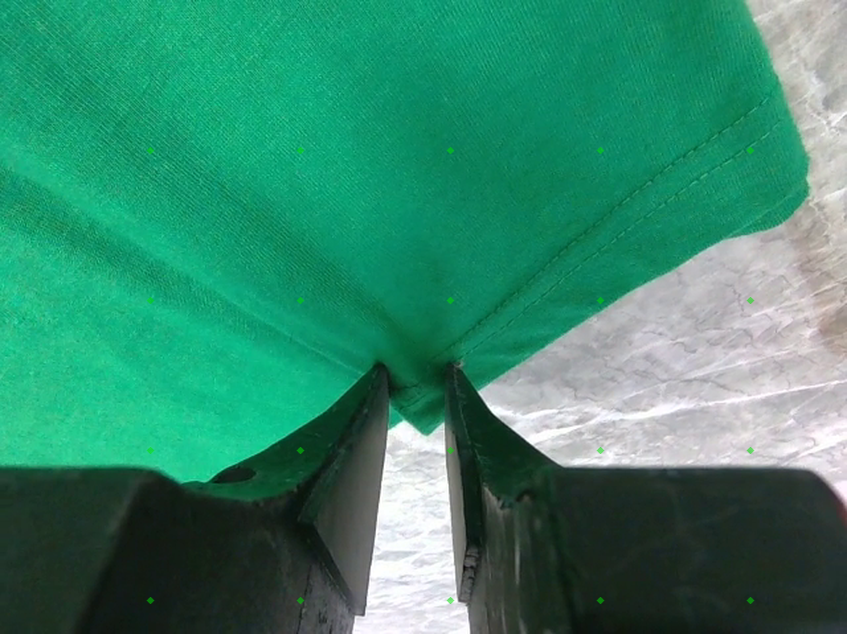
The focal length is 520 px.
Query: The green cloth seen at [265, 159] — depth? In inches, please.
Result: 4.0
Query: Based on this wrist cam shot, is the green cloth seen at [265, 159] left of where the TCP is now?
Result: Yep
